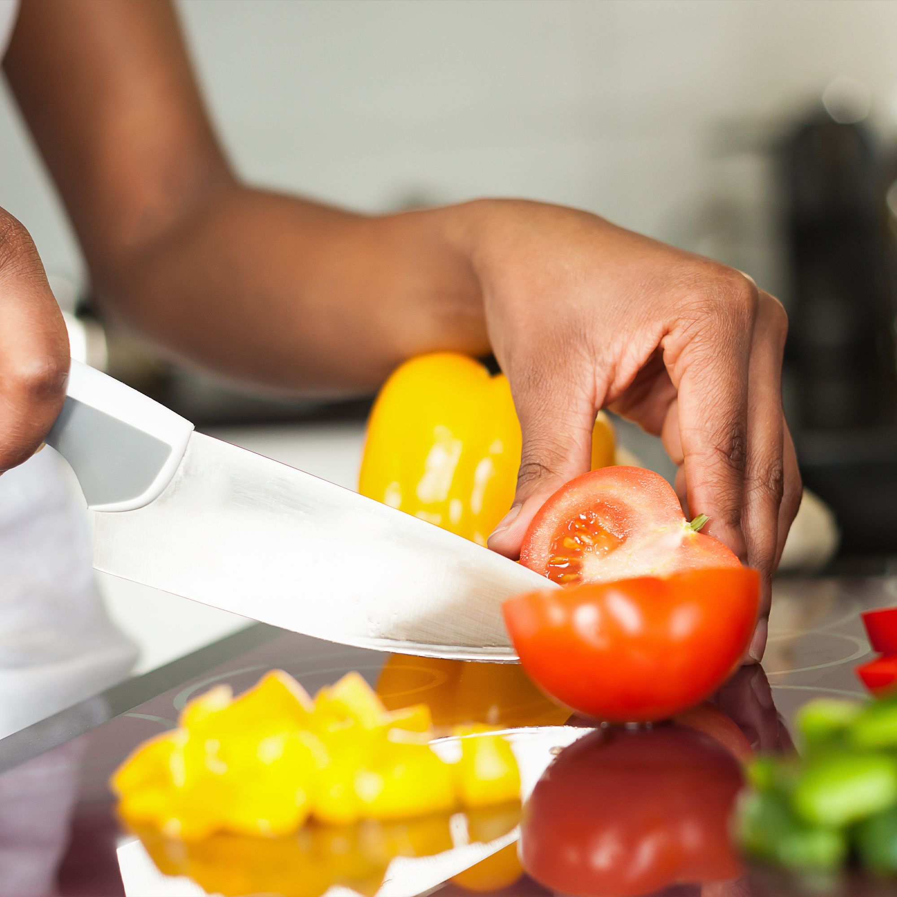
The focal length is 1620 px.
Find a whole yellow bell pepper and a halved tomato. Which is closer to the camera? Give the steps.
Whole yellow bell pepper: pixel (451, 445), depth ≈ 65.0 cm
Halved tomato: pixel (636, 640), depth ≈ 41.8 cm
Depths: 41.8 < 65.0
Closer: halved tomato
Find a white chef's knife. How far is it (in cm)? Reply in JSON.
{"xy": [272, 536], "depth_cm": 48.9}
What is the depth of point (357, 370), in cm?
69.2
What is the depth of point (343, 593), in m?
0.487
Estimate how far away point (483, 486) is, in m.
0.634
